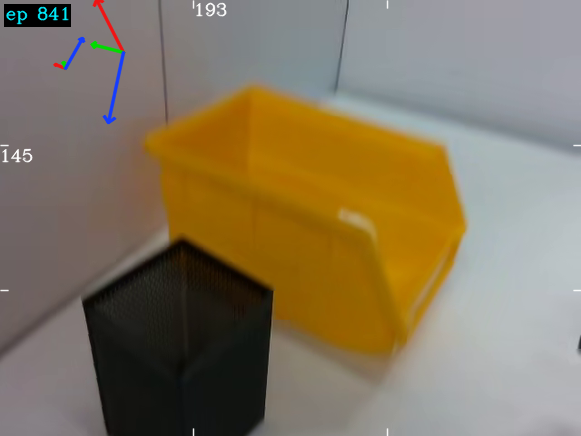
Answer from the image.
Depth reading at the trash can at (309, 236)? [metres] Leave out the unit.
0.367

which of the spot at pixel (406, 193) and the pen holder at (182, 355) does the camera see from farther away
spot at pixel (406, 193)

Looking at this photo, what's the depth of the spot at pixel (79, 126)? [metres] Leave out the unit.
0.388

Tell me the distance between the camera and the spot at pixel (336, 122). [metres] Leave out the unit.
0.465

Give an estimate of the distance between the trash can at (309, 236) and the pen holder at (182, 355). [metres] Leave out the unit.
0.134

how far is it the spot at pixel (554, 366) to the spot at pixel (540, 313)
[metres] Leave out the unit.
0.055

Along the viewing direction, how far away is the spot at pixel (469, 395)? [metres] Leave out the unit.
0.384

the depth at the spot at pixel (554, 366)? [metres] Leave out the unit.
0.411

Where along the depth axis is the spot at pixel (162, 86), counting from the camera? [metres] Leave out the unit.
0.454

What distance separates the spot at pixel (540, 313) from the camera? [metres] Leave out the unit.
0.455

